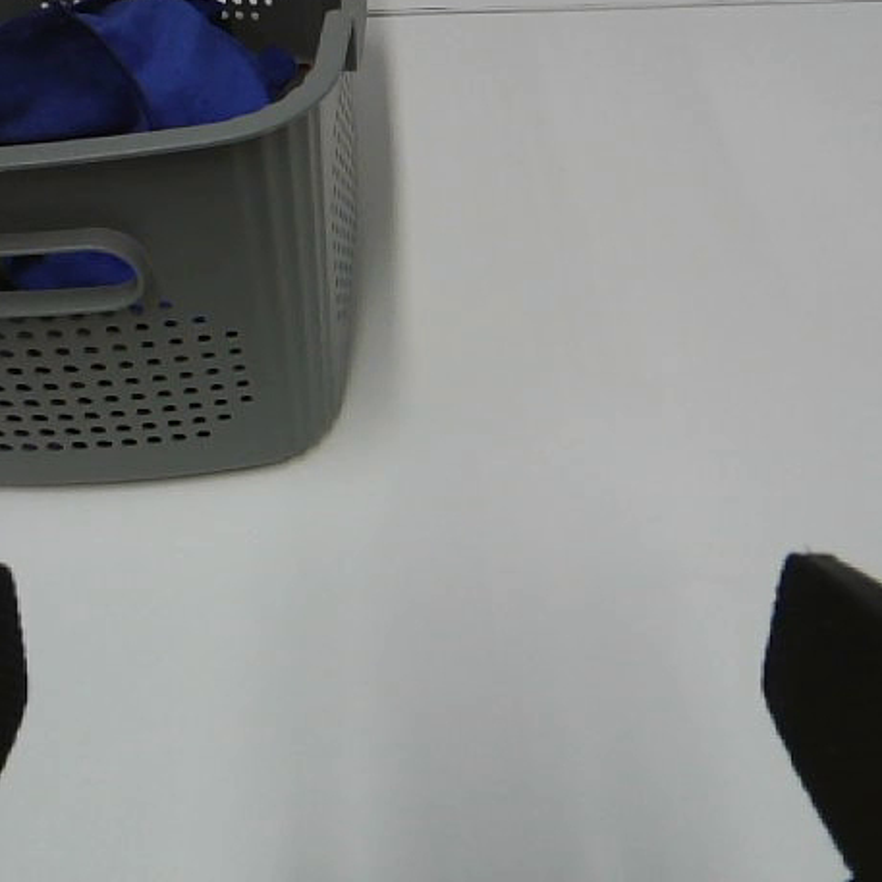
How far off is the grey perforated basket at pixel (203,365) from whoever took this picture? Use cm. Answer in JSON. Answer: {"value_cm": 36.8}
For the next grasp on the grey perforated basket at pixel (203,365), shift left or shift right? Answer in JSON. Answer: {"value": "left"}
